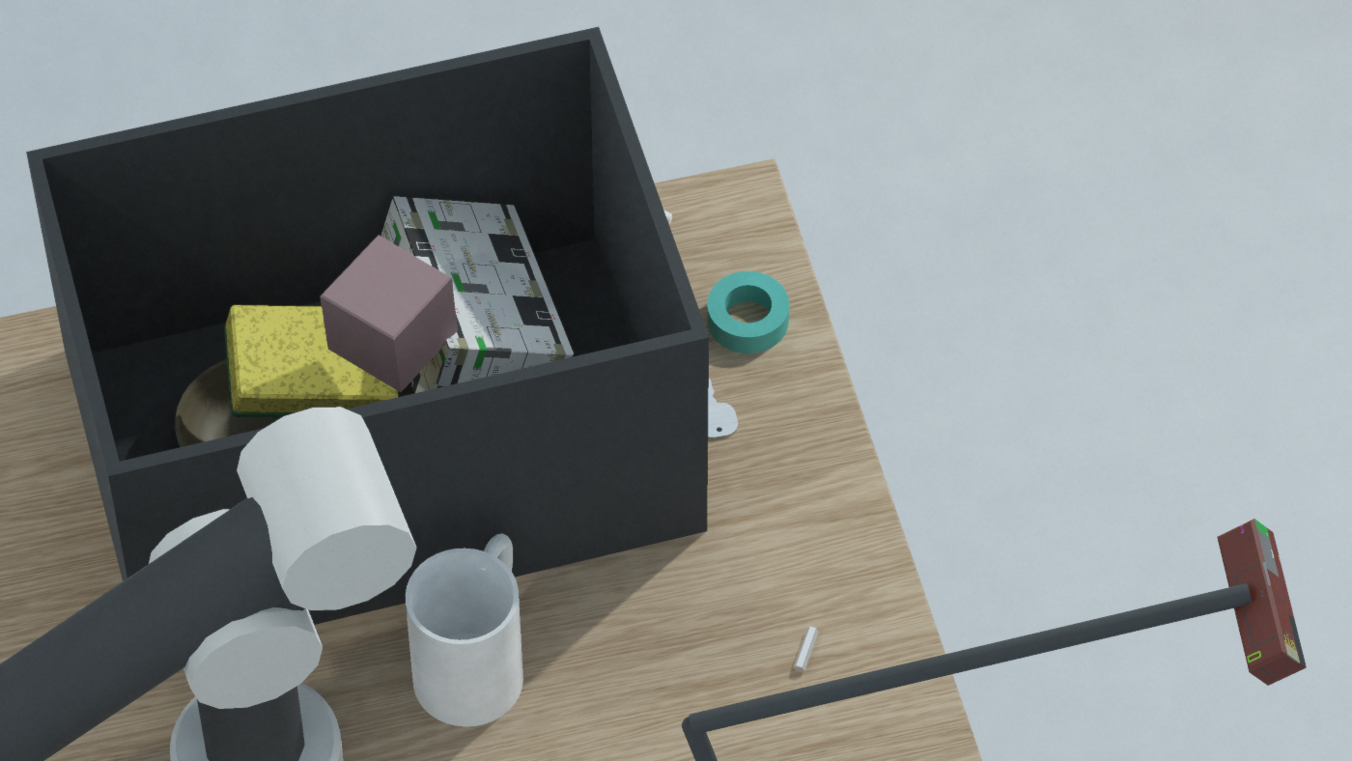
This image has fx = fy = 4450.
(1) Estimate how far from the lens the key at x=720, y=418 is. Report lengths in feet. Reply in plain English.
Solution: It's 9.8 feet away.
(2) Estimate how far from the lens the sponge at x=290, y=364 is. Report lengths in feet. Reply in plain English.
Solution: It's 9.5 feet away.
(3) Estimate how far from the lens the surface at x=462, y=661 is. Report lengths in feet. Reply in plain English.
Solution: It's 9.2 feet away.
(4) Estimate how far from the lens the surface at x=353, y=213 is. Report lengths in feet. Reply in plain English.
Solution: It's 9.8 feet away.
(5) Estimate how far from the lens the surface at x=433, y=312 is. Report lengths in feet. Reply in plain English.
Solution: It's 9.2 feet away.
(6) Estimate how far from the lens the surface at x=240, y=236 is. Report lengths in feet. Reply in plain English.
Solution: It's 9.7 feet away.
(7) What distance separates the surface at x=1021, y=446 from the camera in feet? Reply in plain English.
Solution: The surface at x=1021, y=446 sits about 12.8 feet away.
